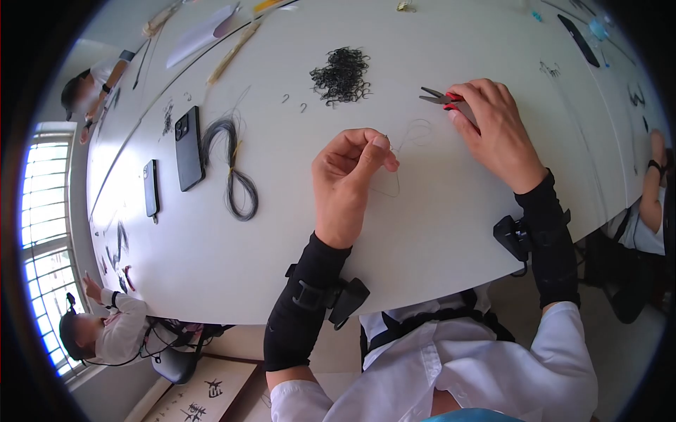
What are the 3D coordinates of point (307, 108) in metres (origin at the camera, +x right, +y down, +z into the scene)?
(-0.064, -0.163, 0.274)

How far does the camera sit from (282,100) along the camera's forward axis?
276 mm

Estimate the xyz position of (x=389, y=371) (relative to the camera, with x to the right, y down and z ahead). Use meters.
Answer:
(0.054, 0.216, 0.254)

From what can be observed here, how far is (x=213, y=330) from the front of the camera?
2.583 feet

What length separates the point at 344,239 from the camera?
227 millimetres

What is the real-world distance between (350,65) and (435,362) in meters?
0.46

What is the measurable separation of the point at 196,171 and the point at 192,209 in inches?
3.25

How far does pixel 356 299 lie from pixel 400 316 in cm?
20.8

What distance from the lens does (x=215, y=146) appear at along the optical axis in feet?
0.99

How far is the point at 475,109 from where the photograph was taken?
190mm

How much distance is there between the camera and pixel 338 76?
25.6 cm

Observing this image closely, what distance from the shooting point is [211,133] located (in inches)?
11.78

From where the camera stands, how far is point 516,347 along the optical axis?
8.01 inches

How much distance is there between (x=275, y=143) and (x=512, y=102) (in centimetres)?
33.3

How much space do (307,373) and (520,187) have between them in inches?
14.50

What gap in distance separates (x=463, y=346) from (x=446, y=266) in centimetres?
14.3

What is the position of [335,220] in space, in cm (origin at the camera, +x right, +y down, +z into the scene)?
(-1.6, -0.2, 21.1)

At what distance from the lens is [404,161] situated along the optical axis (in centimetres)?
25.9
